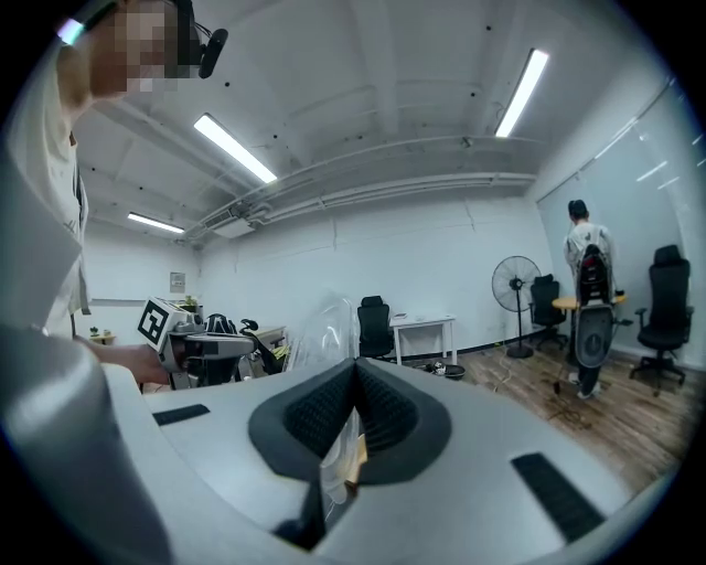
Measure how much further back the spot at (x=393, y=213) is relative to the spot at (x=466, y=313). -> Something like 0.43 metres.
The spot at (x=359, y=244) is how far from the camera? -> I'd estimate 2.88 metres.
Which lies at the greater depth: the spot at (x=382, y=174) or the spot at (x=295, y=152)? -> That's the spot at (x=382, y=174).
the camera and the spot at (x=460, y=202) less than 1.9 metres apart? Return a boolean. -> False
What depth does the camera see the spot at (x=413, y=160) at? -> 2.51 metres, roughly.
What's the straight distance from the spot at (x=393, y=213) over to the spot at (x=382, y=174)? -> About 0.75 metres, straight-line.
